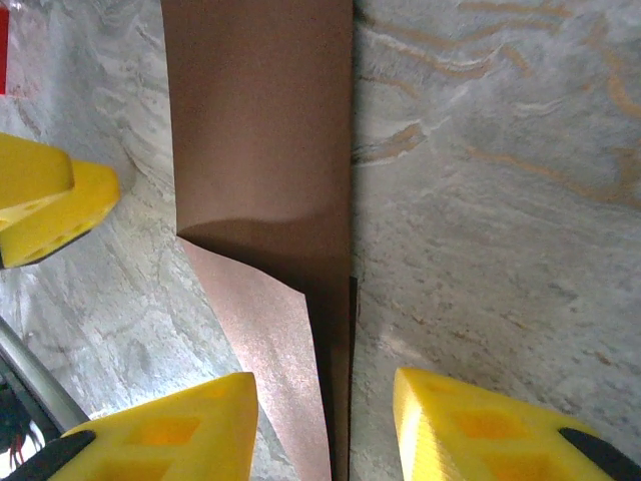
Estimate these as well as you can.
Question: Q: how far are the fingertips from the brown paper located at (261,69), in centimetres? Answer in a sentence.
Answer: The distance separating the brown paper located at (261,69) from the fingertips is 9.8 cm.

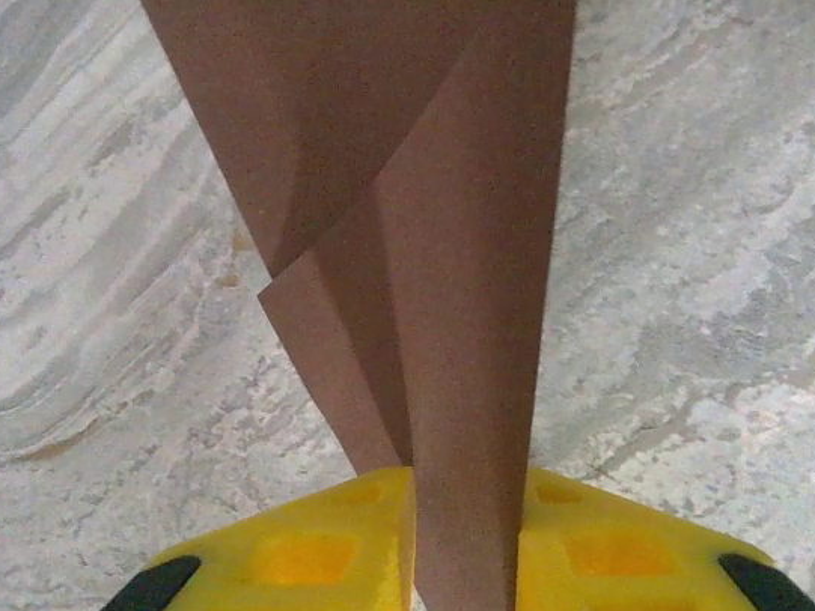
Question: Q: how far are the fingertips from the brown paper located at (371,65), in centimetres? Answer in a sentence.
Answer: The distance separating the brown paper located at (371,65) from the fingertips is 7.3 cm.

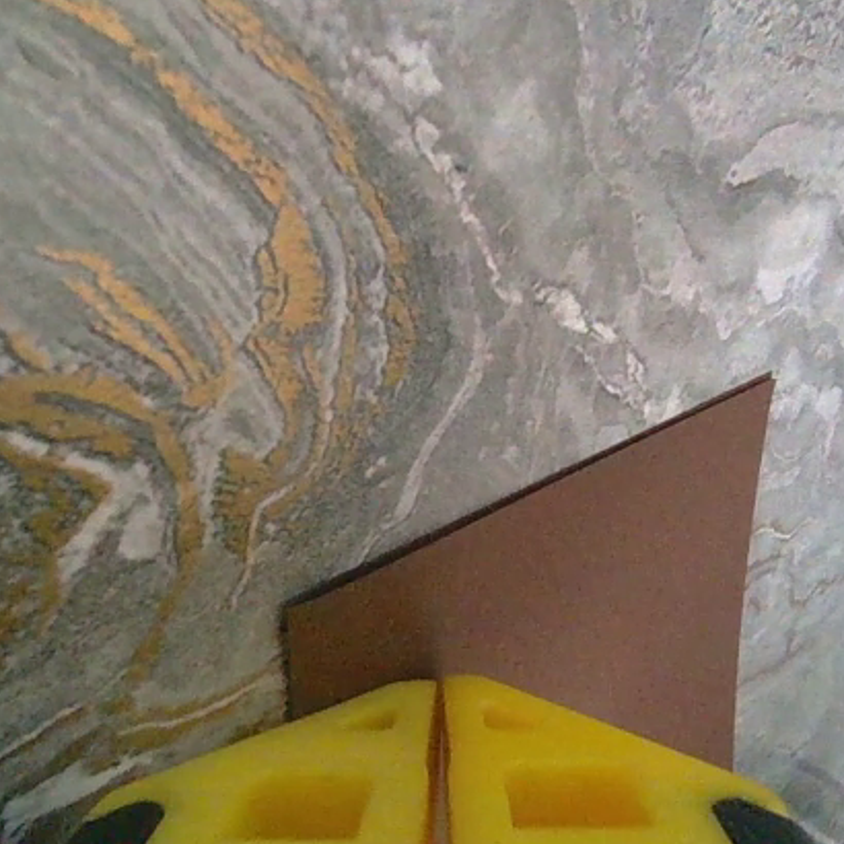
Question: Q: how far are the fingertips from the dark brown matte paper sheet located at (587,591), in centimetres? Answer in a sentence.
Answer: The distance separating the dark brown matte paper sheet located at (587,591) from the fingertips is 3.0 cm.

